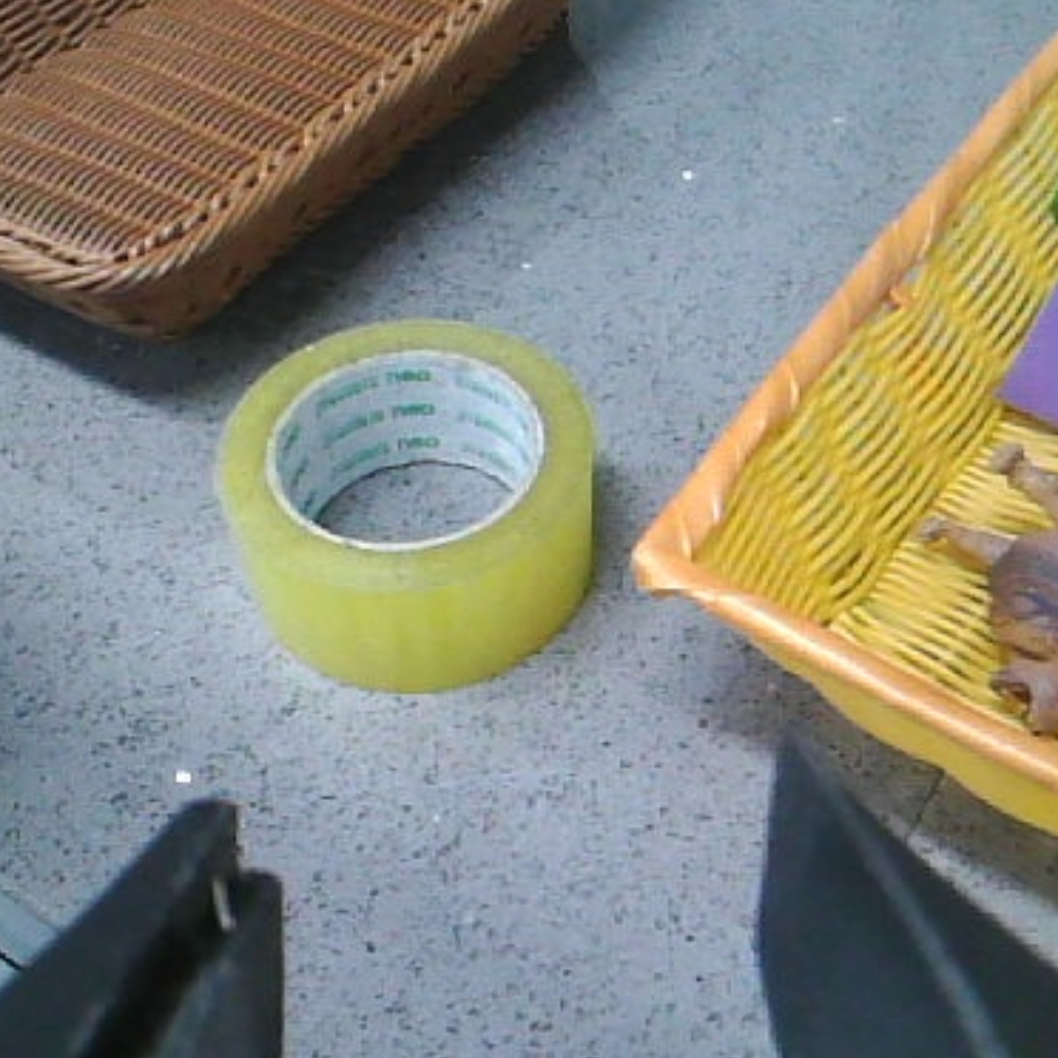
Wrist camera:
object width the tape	4 inches
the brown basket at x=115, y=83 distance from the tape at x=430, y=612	14 inches
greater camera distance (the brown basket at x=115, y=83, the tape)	the brown basket
